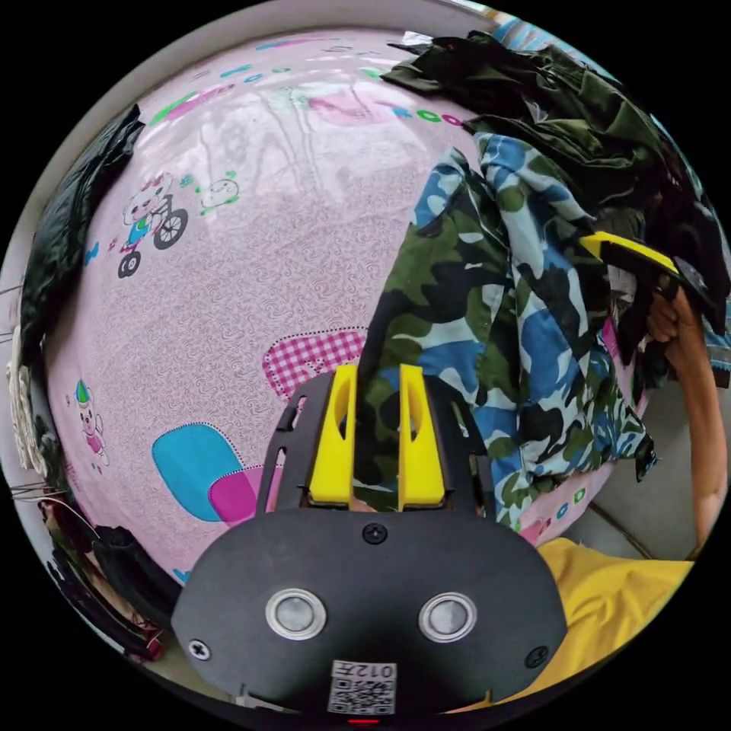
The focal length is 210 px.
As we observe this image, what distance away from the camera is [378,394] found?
15.6 cm

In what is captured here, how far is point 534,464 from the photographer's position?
0.566 feet

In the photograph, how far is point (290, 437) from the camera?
0.258 ft

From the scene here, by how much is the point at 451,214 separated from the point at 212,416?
0.284 metres

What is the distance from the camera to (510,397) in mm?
184

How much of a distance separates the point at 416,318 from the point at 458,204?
12.4 centimetres

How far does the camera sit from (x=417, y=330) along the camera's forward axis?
0.518 ft

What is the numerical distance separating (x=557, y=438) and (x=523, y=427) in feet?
0.121

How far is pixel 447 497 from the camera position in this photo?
0.063 meters

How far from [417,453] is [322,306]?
0.461ft

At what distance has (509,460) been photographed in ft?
0.604

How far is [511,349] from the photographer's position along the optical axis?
0.181 m

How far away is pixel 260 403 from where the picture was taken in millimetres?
173

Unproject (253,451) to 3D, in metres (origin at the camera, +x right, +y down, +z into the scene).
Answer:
(-0.107, 0.074, 0.175)

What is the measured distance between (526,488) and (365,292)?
27.1 cm

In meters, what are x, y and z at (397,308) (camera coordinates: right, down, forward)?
(0.021, -0.046, 0.152)

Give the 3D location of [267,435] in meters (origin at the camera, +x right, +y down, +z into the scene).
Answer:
(-0.091, 0.058, 0.176)

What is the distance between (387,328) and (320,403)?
3.28 inches
